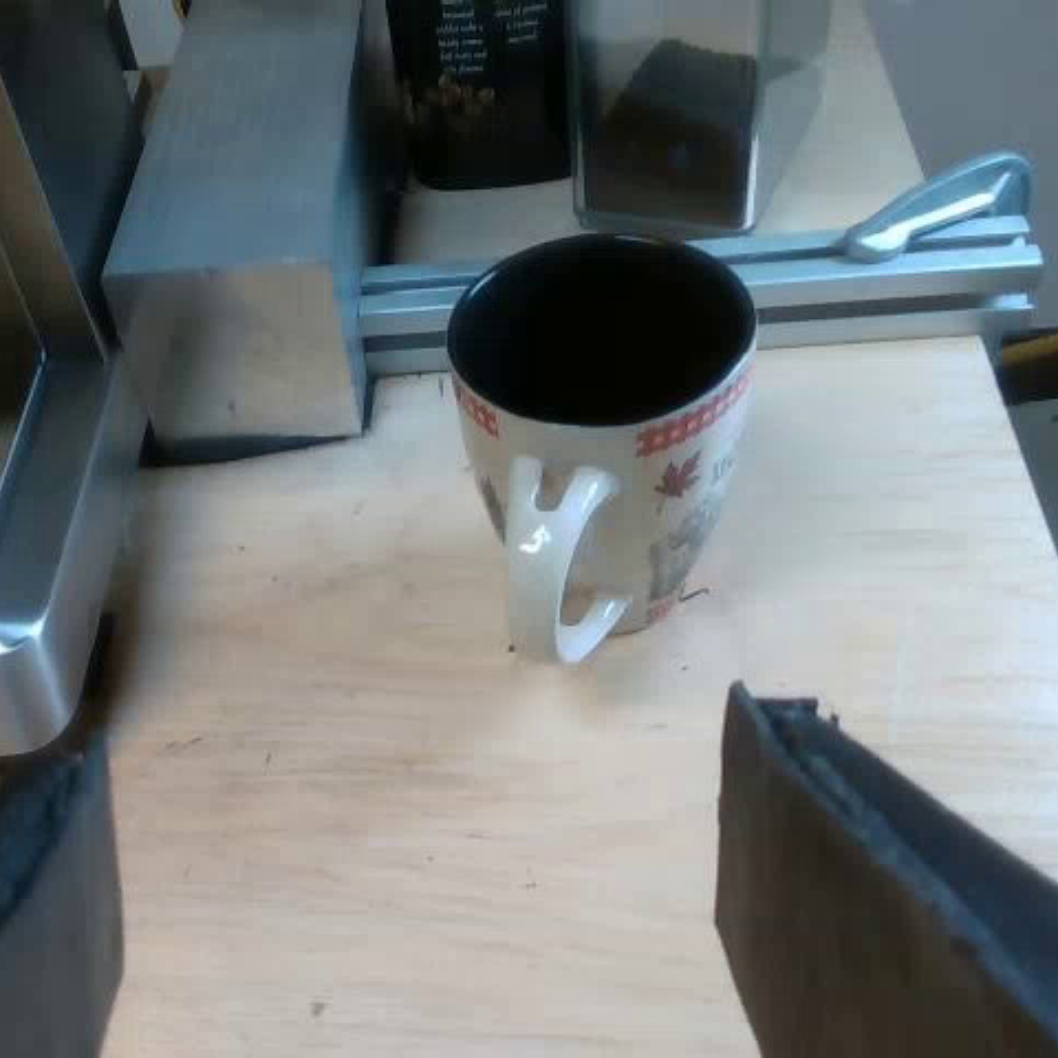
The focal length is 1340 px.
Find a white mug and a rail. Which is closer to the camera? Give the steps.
White mug: pixel (607, 428), depth ≈ 33.5 cm
Rail: pixel (876, 281), depth ≈ 47.5 cm
Depths: 33.5 < 47.5
Closer to the camera: white mug
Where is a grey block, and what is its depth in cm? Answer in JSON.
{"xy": [241, 221], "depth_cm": 46.1}
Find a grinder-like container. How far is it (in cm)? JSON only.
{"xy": [671, 109], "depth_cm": 51.5}
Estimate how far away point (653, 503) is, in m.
0.36
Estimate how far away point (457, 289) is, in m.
0.50
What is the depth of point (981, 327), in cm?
48.8
